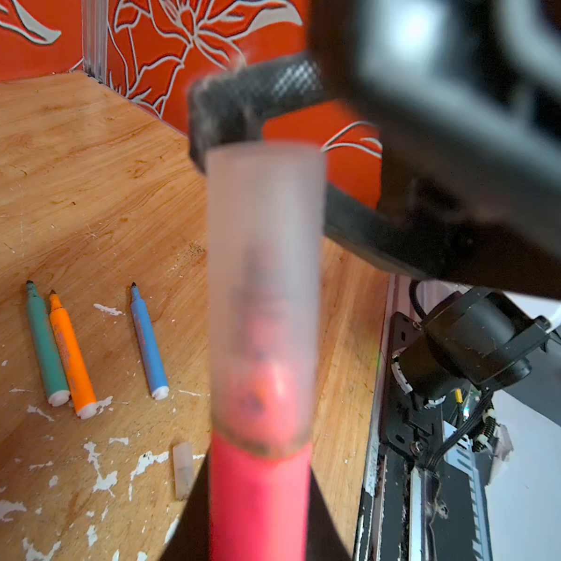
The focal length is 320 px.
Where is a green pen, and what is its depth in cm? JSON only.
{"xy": [47, 349], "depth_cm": 26.6}
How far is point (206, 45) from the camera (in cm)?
59.3
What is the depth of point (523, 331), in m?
0.28
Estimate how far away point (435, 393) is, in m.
0.36
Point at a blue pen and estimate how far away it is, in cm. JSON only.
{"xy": [148, 347], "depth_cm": 29.6}
